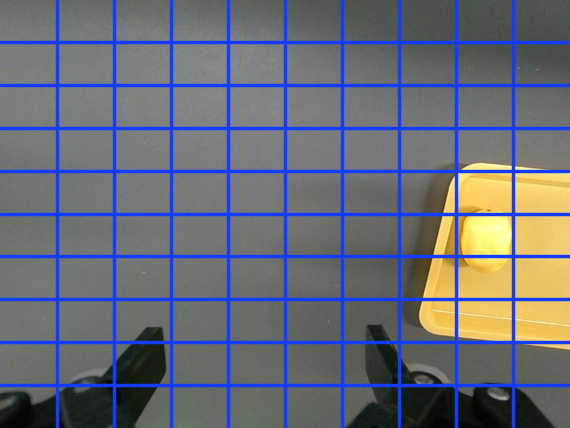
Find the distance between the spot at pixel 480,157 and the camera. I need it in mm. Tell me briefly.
Close to 471 mm.

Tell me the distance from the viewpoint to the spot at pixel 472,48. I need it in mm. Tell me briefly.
Around 433 mm.

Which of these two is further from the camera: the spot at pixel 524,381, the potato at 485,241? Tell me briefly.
The spot at pixel 524,381 is the more distant one.

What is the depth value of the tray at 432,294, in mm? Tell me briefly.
507 mm from the camera.

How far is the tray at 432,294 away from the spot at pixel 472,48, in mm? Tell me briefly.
Close to 336 mm.

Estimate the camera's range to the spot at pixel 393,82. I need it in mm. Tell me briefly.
Approximately 450 mm.

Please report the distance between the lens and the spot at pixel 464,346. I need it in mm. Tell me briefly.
560 mm or so.

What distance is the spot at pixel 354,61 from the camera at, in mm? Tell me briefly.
Approximately 445 mm.

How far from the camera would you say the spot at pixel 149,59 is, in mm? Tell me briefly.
458 mm from the camera.

